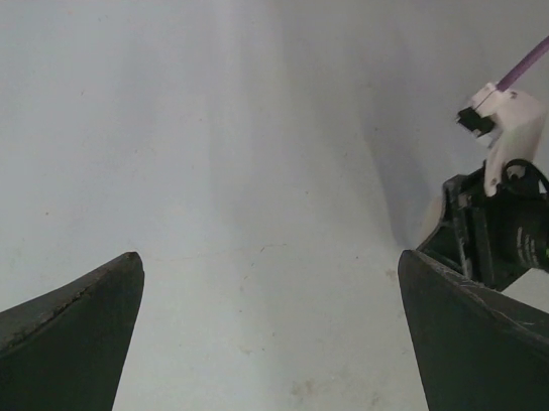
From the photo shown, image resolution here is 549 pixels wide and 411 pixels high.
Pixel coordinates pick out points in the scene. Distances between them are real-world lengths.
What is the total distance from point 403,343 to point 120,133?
38.5 cm

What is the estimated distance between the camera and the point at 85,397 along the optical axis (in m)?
0.103

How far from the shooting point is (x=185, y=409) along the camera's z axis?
15.00 inches

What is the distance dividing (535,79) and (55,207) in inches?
25.10

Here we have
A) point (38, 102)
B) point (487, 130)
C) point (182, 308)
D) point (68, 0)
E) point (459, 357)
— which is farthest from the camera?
point (68, 0)

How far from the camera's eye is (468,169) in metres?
0.521

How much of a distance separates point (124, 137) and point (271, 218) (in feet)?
0.650

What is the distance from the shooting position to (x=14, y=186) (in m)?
0.467

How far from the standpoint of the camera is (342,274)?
44.9 centimetres

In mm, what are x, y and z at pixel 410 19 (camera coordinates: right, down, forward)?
(200, -273, 635)

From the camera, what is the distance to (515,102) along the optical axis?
0.307m

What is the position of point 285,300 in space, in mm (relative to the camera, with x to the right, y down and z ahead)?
(11, 95, 432)

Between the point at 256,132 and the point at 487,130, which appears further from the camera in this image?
the point at 256,132

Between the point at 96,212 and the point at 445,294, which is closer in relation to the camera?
the point at 445,294

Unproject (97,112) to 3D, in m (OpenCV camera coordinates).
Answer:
(-0.211, -0.111, 0.519)

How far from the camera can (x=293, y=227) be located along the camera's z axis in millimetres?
469

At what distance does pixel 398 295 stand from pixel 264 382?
0.159 meters

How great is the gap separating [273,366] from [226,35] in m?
0.431

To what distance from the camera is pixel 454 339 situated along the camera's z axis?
4.05 inches

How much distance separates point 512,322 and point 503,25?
700 millimetres

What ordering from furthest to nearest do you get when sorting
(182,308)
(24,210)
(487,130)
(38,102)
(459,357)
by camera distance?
(38,102)
(24,210)
(182,308)
(487,130)
(459,357)

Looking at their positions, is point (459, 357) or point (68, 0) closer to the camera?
point (459, 357)

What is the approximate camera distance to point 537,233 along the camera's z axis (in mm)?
302
